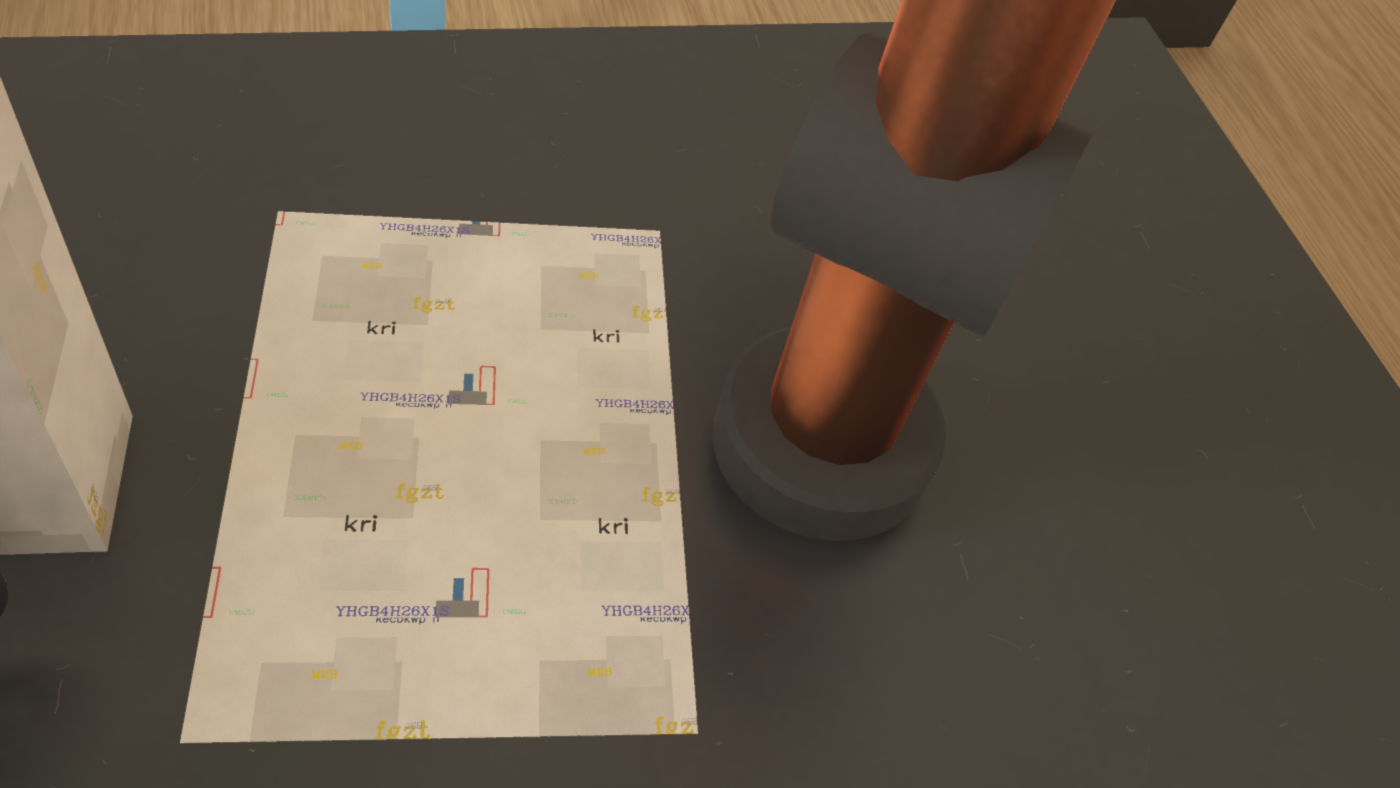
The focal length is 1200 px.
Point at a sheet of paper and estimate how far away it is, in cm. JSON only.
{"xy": [451, 492], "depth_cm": 56.6}
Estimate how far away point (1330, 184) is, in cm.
223.0
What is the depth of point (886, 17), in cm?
233.4
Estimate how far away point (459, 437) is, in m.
0.585
